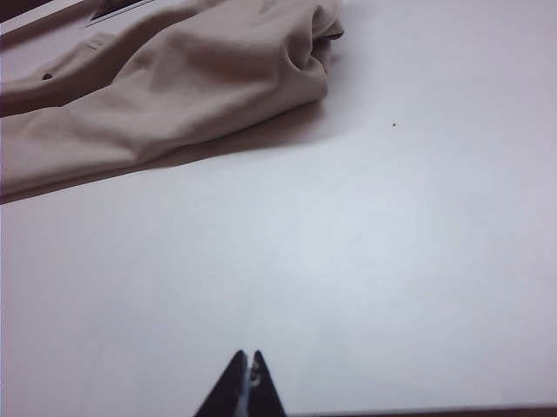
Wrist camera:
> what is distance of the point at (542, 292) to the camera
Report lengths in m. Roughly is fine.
Depth: 0.15 m.
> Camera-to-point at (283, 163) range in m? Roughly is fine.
The point at (283, 163) sits about 0.25 m away.
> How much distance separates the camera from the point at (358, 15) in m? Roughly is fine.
0.33 m.
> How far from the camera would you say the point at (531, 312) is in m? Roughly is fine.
The camera is 0.15 m from the point at (531, 312).
